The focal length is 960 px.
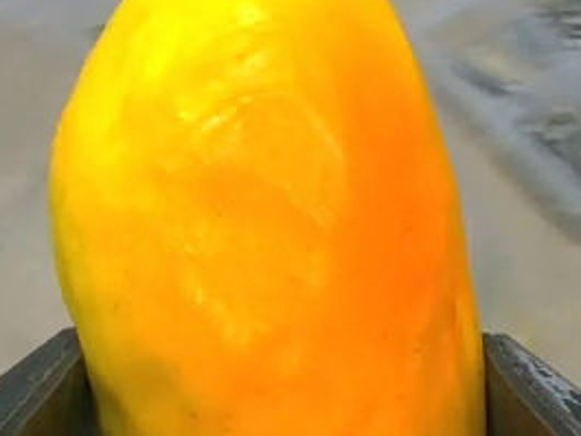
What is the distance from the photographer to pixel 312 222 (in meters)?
0.11

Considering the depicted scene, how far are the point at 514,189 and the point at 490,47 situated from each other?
3.46 inches

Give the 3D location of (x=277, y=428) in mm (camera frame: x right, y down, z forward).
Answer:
(-1, 24, 109)

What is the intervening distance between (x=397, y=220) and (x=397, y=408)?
0.072 feet

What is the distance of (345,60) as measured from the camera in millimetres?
110

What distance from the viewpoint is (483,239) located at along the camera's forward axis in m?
0.44

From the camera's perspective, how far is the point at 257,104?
0.353 feet

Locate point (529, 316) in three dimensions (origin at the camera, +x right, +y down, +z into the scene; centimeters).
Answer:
(10.4, 4.3, 41.4)

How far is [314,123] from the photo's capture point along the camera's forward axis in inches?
4.23

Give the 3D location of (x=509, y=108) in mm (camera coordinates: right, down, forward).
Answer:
(107, -54, 461)

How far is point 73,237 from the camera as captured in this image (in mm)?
116

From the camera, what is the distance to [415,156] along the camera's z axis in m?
0.11

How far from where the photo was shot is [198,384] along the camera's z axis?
0.358ft

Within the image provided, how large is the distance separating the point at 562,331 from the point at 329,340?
0.32 meters

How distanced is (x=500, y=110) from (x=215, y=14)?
1.205 feet

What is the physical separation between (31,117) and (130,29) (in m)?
0.42

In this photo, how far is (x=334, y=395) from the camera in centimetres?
10.9
